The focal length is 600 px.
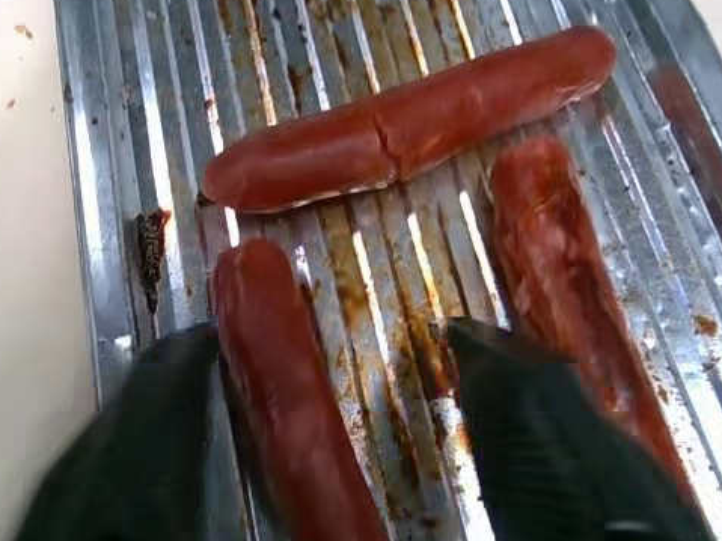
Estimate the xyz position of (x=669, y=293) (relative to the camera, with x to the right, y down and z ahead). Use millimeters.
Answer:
(65, 5, 130)

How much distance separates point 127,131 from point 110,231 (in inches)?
0.94

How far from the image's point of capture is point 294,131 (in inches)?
4.57

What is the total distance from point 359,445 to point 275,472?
21mm

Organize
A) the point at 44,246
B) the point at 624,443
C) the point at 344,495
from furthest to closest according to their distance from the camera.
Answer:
the point at 44,246 > the point at 344,495 > the point at 624,443

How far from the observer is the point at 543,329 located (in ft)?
0.371

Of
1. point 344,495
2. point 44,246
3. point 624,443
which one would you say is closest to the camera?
point 624,443

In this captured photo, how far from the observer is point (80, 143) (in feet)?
0.410

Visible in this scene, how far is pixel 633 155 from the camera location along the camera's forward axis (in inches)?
5.49

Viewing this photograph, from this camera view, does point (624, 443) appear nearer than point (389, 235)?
Yes

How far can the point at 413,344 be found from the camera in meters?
0.119

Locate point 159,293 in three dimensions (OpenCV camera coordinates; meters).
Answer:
(-0.040, 0.004, 0.113)

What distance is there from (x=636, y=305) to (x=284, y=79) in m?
0.091

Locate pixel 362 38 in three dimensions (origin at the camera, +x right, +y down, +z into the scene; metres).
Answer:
(0.000, -0.055, 0.144)

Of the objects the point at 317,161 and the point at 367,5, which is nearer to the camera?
the point at 317,161

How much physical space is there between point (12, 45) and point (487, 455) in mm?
137

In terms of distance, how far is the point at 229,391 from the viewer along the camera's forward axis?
11.0 centimetres

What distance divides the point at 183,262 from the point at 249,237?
14 millimetres

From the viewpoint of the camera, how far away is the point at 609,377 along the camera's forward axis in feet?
0.348

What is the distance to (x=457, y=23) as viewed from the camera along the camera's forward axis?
14.8 cm

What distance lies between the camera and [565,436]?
6.9 centimetres

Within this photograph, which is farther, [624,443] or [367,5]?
[367,5]

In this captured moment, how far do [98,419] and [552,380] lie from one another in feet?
0.197
